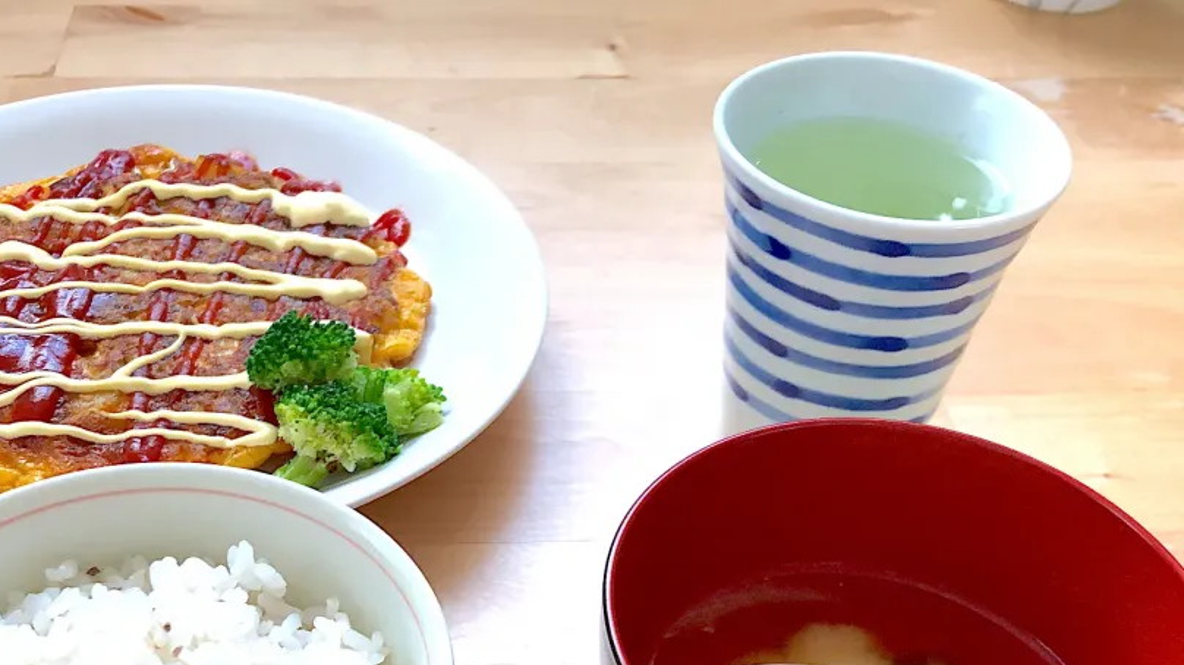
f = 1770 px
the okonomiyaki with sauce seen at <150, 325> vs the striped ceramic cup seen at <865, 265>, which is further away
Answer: the okonomiyaki with sauce
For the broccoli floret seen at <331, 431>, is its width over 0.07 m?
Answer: no
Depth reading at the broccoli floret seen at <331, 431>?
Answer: 0.402 m
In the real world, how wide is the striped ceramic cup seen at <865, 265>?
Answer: 0.065 m
